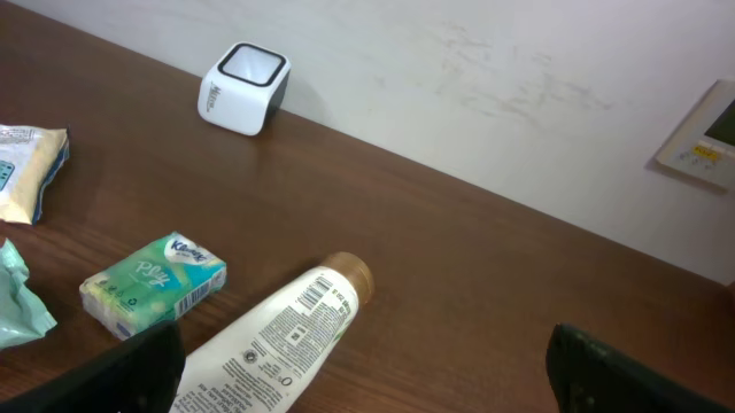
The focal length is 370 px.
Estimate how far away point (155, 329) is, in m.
0.085
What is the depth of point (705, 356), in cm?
42.3
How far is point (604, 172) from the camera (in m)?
0.566
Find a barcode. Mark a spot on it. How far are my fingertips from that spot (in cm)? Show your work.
Where the fingertips would meet: pixel (363, 342), depth ≈ 9.5 cm
Barcode: pixel (315, 291), depth ≈ 25.5 cm
Forward = object depth - fingertip depth = 25.5 - 9.5 = 16.0 cm
Right of the fingertips ≈ -3.3 cm
Down from the fingertips ≈ 2.4 cm
Total distance = √(forward² + right² + down²) = √(16.0² + (-3.3)² + 2.4²) = 16.5 cm
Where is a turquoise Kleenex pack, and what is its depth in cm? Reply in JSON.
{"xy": [149, 288], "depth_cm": 23.5}
